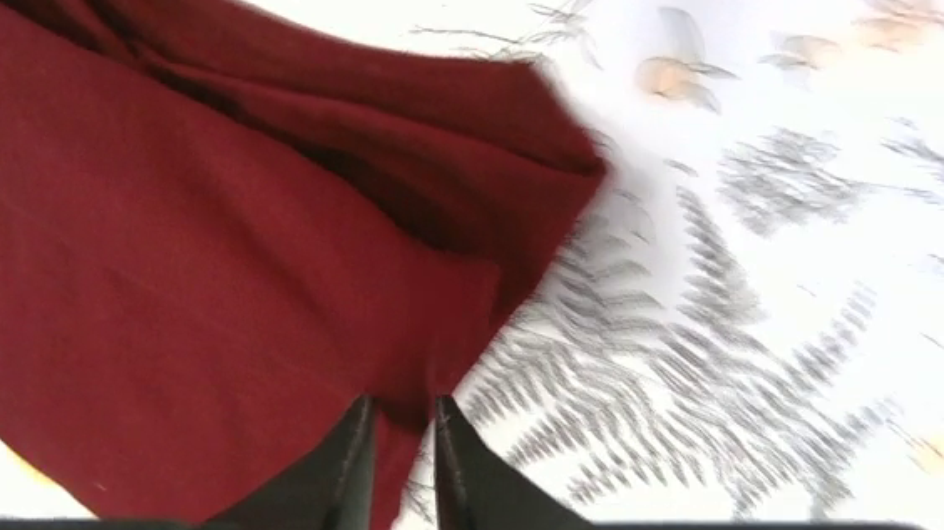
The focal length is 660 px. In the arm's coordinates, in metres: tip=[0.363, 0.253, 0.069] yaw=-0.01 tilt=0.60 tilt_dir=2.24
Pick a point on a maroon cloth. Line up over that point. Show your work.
Maroon cloth: at (179, 221)
Going straight down, the gripper lands at: (473, 327)
Offset right in the picture ≈ -0.059 m
Offset up in the picture ≈ 0.036 m
Picture right, in the arm's axes = (cos(yaw), sin(yaw)) = (cos(-0.01), sin(-0.01)) = (1.000, -0.010)
Picture up, in the arm's axes = (-sin(yaw), cos(yaw)) = (0.010, 1.000)
Move = offset right × picture right + offset up × picture up = -0.059 × (1.000, -0.010) + 0.036 × (0.010, 1.000) = (-0.059, 0.037) m
Goal = tip + move = (0.363, 0.253) + (-0.059, 0.037) = (0.304, 0.290) m
Distance to move = √((-0.059)² + 0.037²) = 0.070 m
Lined up already (within 0.02 m)? 0.070 ≥ 0.02, so no
